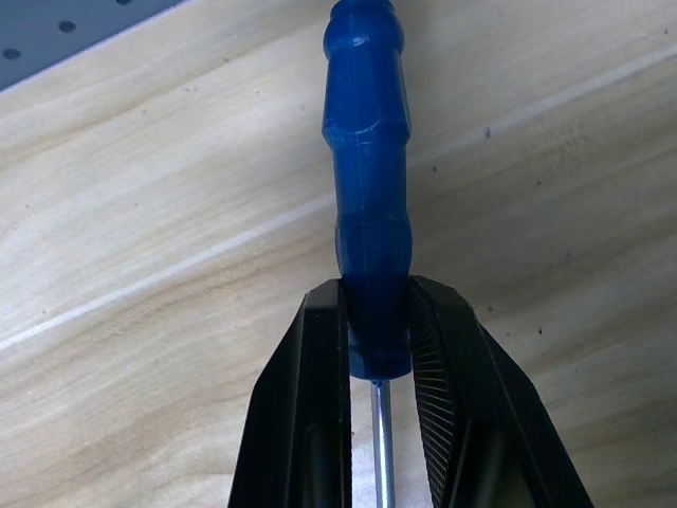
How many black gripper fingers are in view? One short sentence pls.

There are two black gripper fingers in view.

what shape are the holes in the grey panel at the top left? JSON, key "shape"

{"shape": "round"}

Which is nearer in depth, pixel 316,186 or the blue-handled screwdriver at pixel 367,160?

The blue-handled screwdriver at pixel 367,160

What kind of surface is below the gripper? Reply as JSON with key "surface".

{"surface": "light wood-grain surface"}

